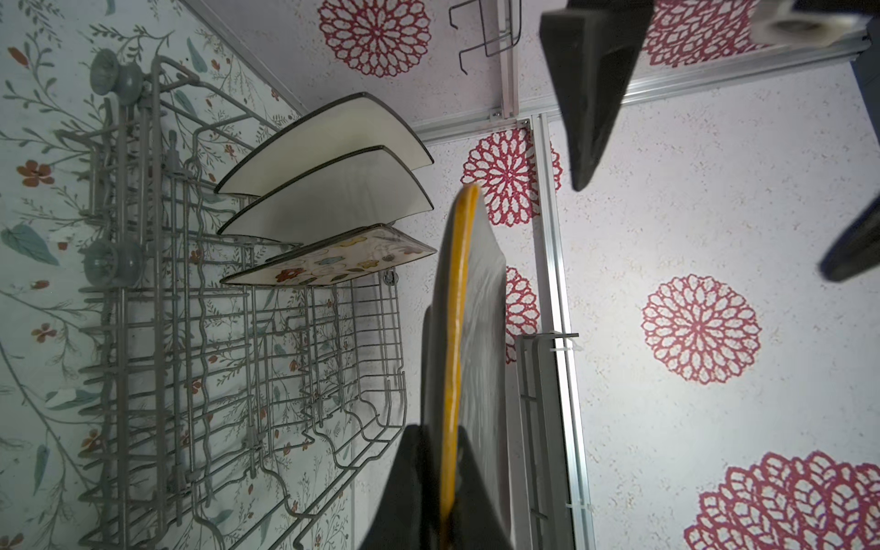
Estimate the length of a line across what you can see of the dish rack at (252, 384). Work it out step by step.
Physical span ≈ 45.5 cm
Edges: (101, 309), (396, 294)
Span in pixels = √((396 - 101)² + (309 - 294)²) = 295 px
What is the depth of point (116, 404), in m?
0.259
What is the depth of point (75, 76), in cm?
25.5
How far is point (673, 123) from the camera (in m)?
0.591
